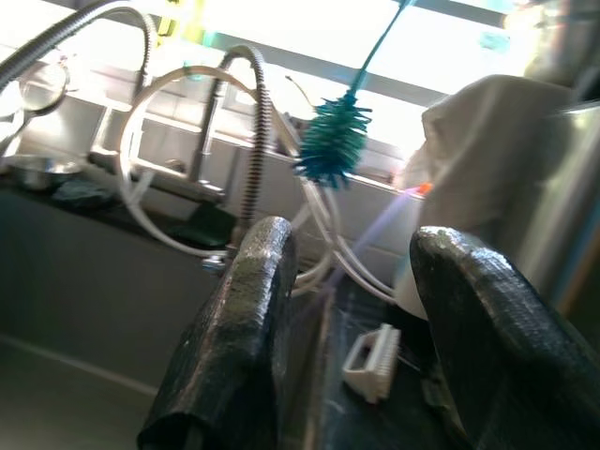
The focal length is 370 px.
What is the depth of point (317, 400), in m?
0.266
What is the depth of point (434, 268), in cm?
8.3
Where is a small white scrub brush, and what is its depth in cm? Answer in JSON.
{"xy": [368, 364], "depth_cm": 28.3}
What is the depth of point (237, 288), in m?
0.064
